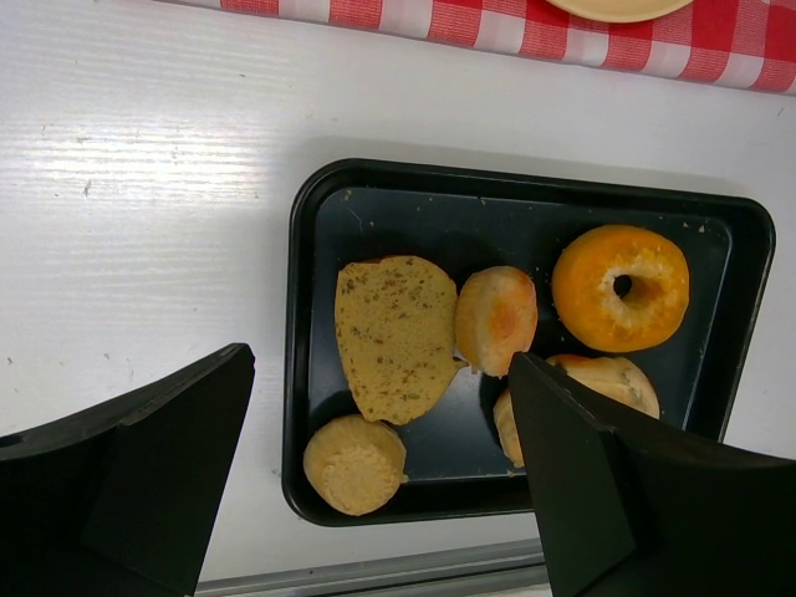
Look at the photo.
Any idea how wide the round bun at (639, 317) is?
0.093m
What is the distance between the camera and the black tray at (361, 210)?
0.300m
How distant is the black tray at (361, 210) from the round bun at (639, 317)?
0.197m
